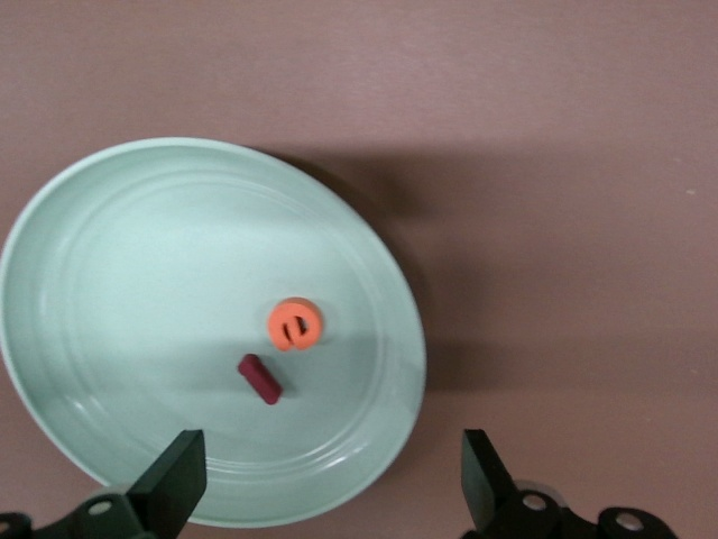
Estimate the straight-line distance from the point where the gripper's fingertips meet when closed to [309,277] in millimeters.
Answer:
73

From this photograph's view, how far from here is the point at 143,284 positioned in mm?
208

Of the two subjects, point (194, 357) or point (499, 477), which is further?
point (194, 357)

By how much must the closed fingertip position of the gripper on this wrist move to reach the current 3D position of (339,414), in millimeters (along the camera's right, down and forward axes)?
(-2, 10, 59)

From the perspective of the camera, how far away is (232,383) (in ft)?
0.734

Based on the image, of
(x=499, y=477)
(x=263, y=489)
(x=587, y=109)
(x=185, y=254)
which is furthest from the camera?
(x=263, y=489)

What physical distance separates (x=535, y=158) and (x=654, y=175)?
0.052 meters

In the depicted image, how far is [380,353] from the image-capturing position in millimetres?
207

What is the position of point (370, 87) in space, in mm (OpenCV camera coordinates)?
(3, -78, 180)

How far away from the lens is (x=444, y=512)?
0.820 feet

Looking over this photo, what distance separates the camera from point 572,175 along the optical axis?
0.188 meters

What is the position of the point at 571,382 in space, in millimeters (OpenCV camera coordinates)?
(106, 55, 220)

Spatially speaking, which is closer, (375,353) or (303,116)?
(303,116)

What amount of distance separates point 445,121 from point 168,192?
123mm

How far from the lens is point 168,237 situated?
7.87 inches

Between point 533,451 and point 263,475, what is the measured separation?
0.147 metres

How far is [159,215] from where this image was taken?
19.5 centimetres

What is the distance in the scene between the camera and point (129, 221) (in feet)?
0.644

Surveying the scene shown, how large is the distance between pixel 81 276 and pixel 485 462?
19.5cm

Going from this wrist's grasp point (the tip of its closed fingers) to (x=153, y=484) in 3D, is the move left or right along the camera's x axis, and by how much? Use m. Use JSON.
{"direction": "left", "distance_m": 0.045}

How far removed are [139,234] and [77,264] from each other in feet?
0.113

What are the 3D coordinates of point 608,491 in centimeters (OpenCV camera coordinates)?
(13.7, 12.1, 24.0)

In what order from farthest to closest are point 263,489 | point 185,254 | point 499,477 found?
point 263,489 → point 185,254 → point 499,477

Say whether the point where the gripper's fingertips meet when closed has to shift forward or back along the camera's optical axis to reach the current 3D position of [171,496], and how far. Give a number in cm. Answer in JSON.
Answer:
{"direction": "back", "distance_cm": 4.2}

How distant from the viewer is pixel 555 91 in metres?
0.177

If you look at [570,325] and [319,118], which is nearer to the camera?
[319,118]

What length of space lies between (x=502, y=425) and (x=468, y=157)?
0.140 meters
